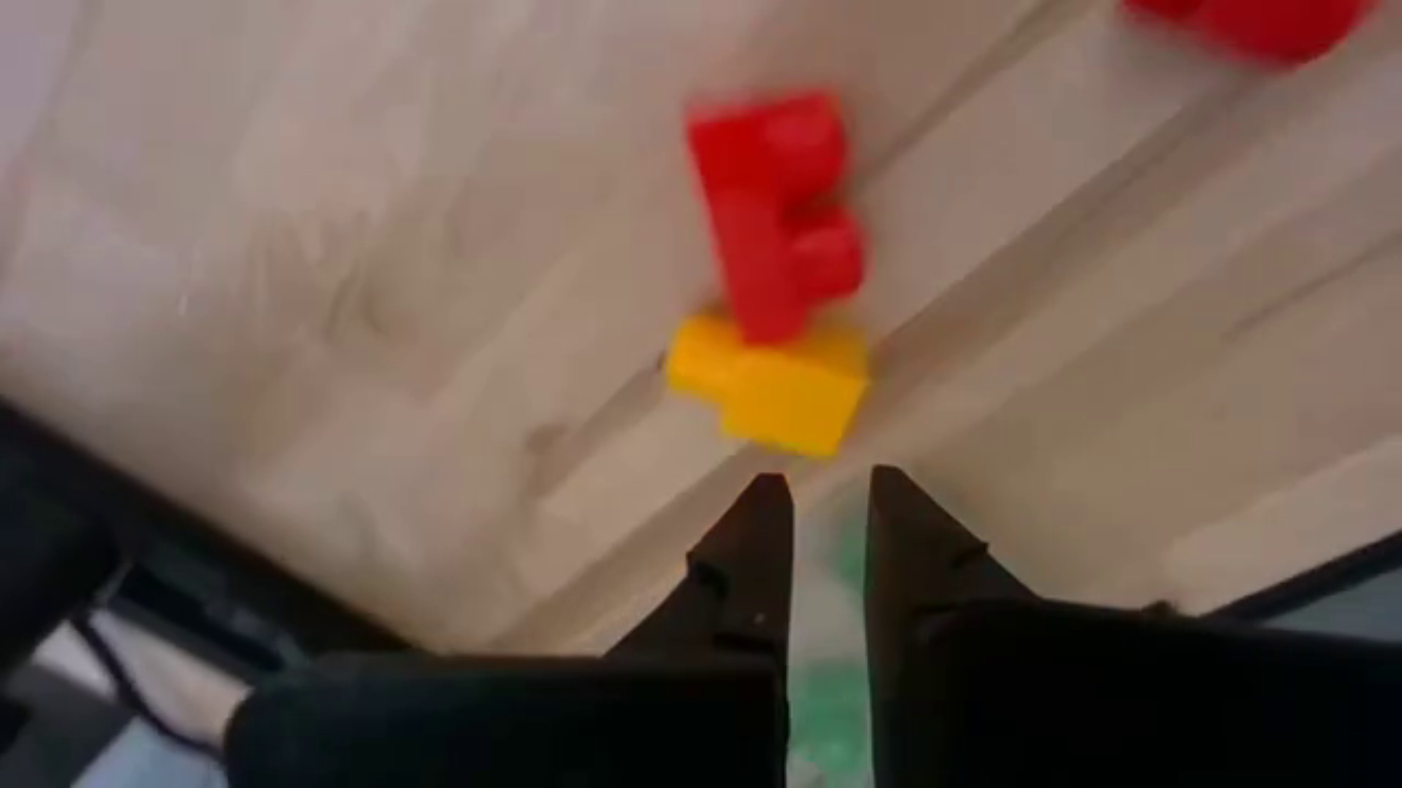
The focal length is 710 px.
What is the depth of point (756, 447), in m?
0.266
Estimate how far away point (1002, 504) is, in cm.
27.2
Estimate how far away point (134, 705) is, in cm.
37.5
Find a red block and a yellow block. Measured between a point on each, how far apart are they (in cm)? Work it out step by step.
Red block: pixel (767, 145), depth ≈ 17.9 cm
Yellow block: pixel (785, 390), depth ≈ 22.0 cm
Difference in the image plane ≈ 6.2 cm
Depth difference = 22.0 − 17.9 = 4.1 cm
Distance = √(difference in the image plane² + depth difference²) = √(6.2² + 4.1²) = 7.4 cm
